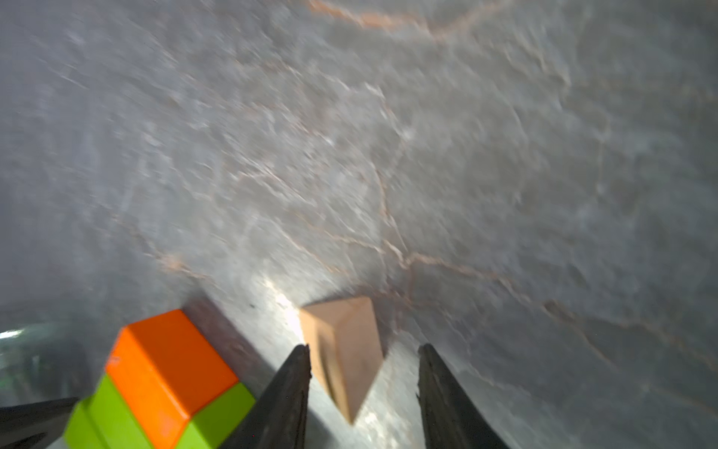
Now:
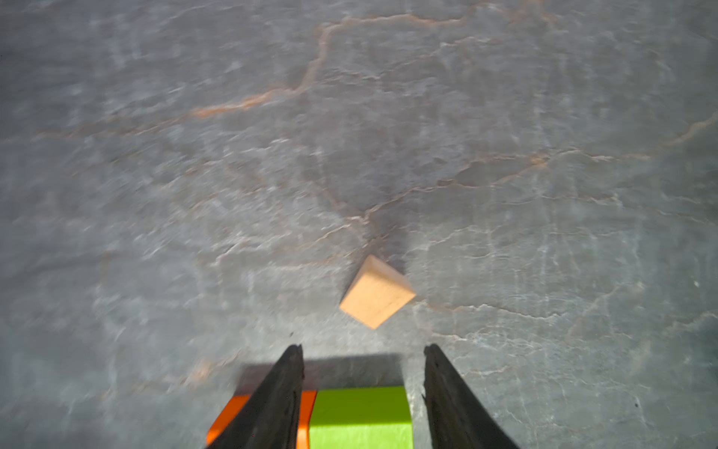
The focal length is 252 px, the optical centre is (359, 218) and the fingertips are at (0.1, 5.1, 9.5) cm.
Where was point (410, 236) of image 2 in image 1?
[448, 333]
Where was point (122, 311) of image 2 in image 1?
[155, 159]
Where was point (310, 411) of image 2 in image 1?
[213, 398]
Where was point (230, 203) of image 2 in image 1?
[281, 127]
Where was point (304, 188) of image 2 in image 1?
[362, 168]
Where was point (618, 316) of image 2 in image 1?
out of view
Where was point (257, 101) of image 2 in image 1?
[380, 24]
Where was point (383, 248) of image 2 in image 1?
[402, 314]
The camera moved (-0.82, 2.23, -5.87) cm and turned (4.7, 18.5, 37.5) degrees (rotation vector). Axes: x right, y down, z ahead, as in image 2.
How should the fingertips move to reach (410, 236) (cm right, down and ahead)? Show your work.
In image 1: (448, 333)
Lens distortion: small
Corrected for the turn = (448, 333) rotated by (-4.7, -18.5, -37.5) degrees = (423, 296)
Parallax in y = 296 − 236 = 60 px
Pixels from centre = 296 − 218 = 78 px
Depth = (focal length × move down − pixels from centre × move ahead) / parallax = (252 × 2.23 − 78 × (-5.87)) / 60 = (561.96 − (-457.86)) / 60 = 1019.82 / 60 = 17.0 cm
Right of the camera = (x − centre x) × depth / focal length = (410 − 359) × 17.0 / 252 = 3.4 cm
Down from the camera = (y − centre y) × depth / focal length = (236 − 218) × 17.0 / 252 = 1.2 cm
Offset = (right, down, depth) − fingertips = (3.4, 1.2, 17.0) − (0.1, 5.1, 9.5) = (3.3, -3.9, 7.5) cm
Between the fingers? no
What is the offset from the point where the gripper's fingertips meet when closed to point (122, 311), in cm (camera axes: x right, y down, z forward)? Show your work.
In image 1: (155, 159)
Lens distortion: small
Corrected for the turn = (155, 159) rotated by (-4.7, -18.5, -37.5) degrees = (-16, 389)
Parallax in x = -16 − 122 = -138 px
Pixels from centre = -16 − 359 = -375 px
Depth = (focal length × move right − pixels from centre × move ahead) / parallax = (252 × (-0.82) − (-375) × (-5.87)) / (-138) = (-206.64 − 2201.25) / (-138) = -2407.89 / (-138) = 17.4 cm
Right of the camera ≈ -16.4 cm
Down from the camera ≈ 6.0 cm
Offset = (right, down, depth) − fingertips = (-16.4, 6.0, 17.4) − (0.1, 5.1, 9.5) = (-16.5, 0.9, 7.9) cm
Between the fingers? no
